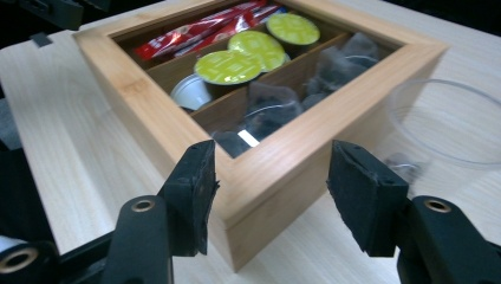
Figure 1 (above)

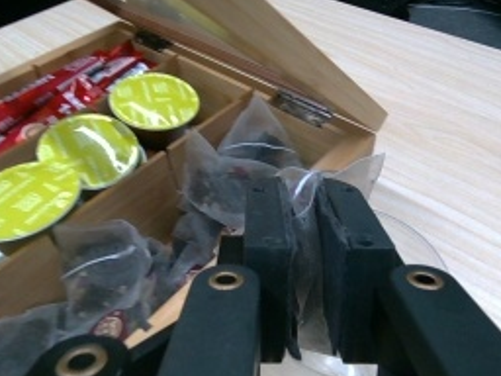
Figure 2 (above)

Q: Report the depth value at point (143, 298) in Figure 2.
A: It's 18.7 cm away.
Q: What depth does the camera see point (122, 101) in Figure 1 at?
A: 17.5 cm from the camera.
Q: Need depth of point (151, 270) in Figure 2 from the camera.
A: Somewhere near 20.1 cm.
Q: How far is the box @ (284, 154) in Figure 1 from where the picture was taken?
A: The camera is 13.5 cm from the box @ (284, 154) in Figure 1.
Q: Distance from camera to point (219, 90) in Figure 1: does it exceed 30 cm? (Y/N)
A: N
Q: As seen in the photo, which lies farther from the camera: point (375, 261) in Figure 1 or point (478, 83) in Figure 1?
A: Point (478, 83) in Figure 1 is further away.
